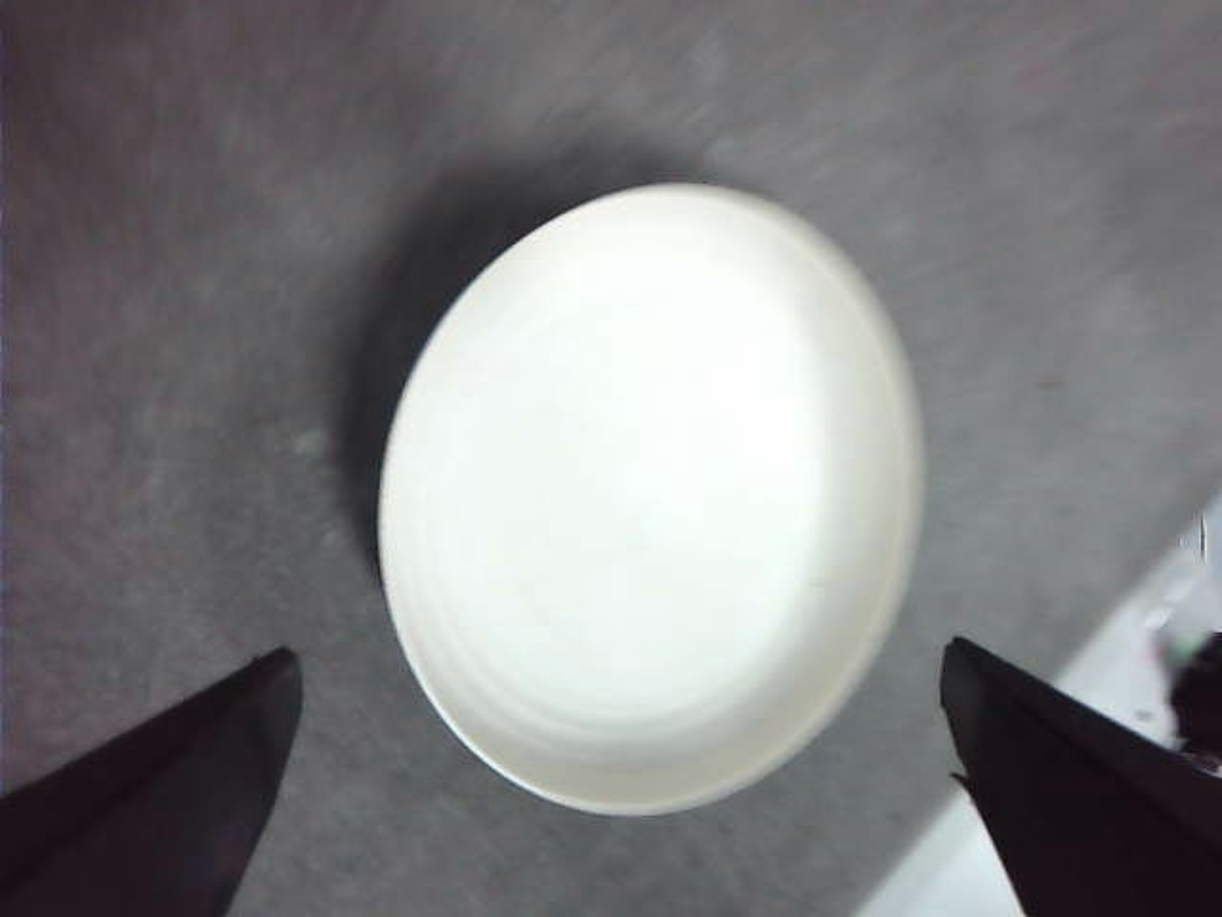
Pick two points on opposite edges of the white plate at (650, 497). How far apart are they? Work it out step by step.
True size: about 20.9 cm
Edge pixels: (651, 188), (651, 814)
Apparent size = 814 - 188 = 626 px
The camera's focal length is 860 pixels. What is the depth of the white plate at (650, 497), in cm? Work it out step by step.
Distance from the camera = focal length * true size / apparent size = 860 * 20.9 / 626 = 28.7 cm
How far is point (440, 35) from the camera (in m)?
0.274
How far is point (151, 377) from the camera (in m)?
0.252
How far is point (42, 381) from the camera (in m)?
0.241
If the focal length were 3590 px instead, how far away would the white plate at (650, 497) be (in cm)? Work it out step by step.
Distance from the camera = focal length * true size / apparent size = 3590 * 20.9 / 626 = 119.9 cm
